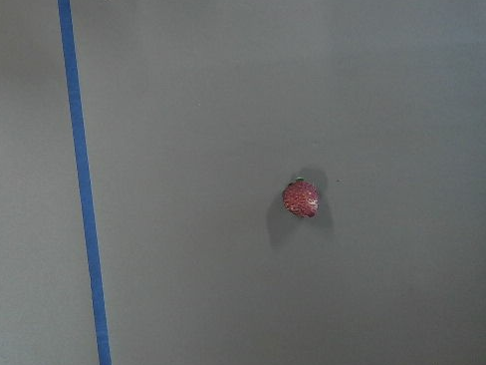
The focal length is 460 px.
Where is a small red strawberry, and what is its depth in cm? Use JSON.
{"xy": [301, 196], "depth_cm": 38.6}
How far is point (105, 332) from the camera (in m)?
0.40
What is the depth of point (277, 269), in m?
0.41
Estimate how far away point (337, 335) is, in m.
0.42
